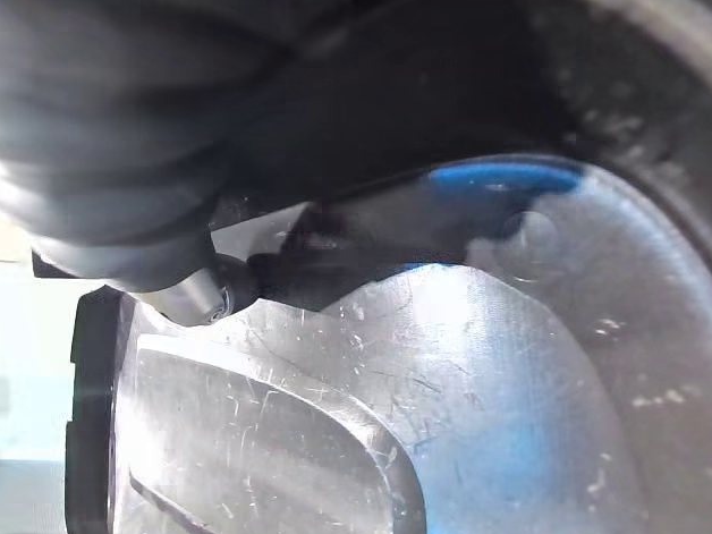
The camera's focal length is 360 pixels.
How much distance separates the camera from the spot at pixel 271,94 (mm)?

about 73 millimeters

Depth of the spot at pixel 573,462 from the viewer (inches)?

about 3.0 inches

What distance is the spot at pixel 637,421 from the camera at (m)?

about 0.069 meters

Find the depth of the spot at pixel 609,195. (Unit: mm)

about 73 millimeters

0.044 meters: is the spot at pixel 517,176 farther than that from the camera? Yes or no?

yes

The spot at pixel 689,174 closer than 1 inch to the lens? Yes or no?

no

